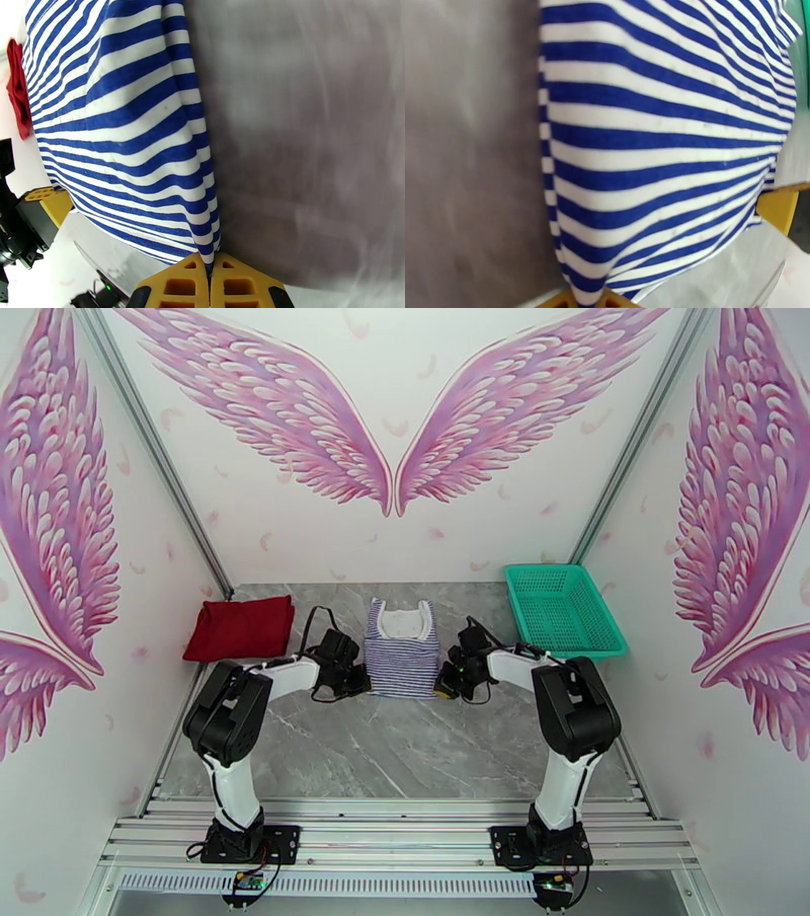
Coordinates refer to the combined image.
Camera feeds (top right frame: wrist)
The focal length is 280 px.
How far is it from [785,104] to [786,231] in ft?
0.355

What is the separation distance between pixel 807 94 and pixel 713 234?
0.385 metres

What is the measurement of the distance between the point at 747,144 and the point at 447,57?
0.161 metres

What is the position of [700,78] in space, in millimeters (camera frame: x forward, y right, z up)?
(110, 40, 33)

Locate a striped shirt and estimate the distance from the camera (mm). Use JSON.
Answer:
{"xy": [653, 129], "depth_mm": 92}

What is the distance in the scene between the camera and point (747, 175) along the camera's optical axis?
0.162 metres

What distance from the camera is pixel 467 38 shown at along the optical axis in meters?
0.061

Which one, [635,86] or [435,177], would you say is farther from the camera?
[635,86]

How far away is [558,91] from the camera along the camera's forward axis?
0.239ft

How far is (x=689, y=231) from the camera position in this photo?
127 millimetres

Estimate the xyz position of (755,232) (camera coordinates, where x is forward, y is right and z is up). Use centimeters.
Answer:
(25.6, 16.5, -8.4)

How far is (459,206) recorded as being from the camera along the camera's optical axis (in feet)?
0.224

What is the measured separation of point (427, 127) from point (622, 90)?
5.6 centimetres

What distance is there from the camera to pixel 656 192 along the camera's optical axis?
0.323 feet

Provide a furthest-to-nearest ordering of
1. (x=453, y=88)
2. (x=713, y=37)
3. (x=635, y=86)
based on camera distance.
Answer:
(x=713, y=37), (x=635, y=86), (x=453, y=88)

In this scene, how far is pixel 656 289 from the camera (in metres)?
0.142

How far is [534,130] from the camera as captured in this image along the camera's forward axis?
80mm

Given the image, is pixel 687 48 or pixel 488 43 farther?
pixel 687 48
